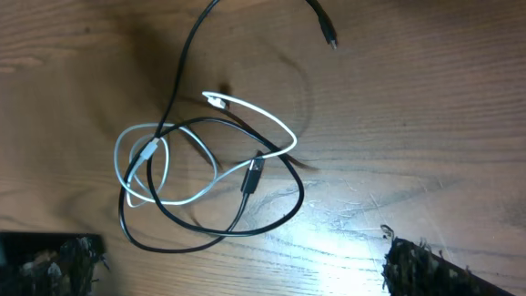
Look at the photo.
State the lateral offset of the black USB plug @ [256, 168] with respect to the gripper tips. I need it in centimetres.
2.4 cm right
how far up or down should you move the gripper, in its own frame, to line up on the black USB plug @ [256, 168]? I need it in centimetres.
6.5 cm down
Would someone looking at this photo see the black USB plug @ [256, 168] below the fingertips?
no
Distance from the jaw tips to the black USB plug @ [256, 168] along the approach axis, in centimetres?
21.2 cm
